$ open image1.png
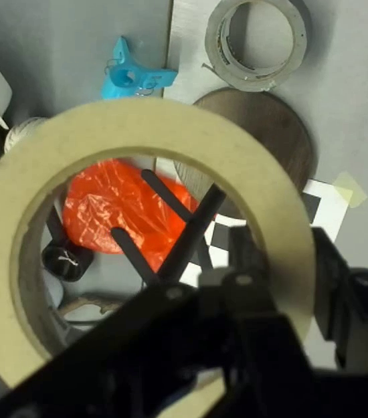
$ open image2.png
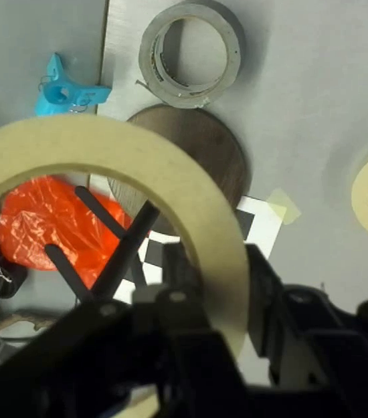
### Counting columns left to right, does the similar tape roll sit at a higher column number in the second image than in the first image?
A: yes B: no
B

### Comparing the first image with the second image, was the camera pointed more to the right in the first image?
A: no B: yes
A

